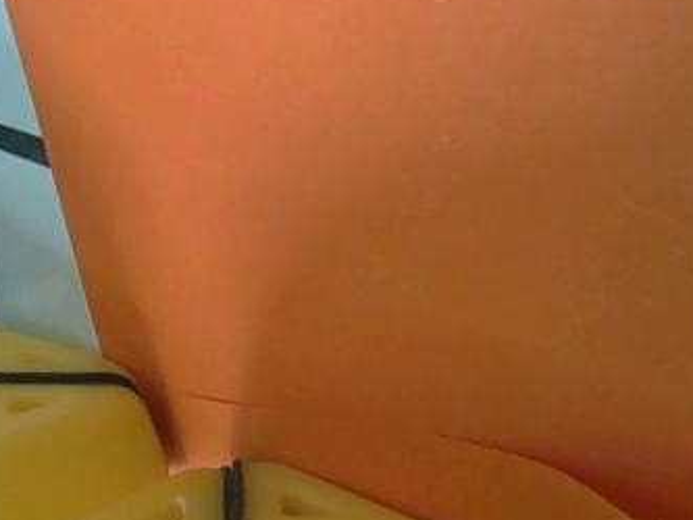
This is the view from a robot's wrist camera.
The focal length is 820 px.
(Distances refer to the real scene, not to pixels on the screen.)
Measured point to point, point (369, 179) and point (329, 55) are 0.011 meters apart.
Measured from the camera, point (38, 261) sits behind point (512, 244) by 0.049 meters.
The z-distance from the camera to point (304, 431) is 0.087 meters.
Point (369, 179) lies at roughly 0.072 meters from the camera.
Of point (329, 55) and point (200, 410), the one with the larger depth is point (200, 410).
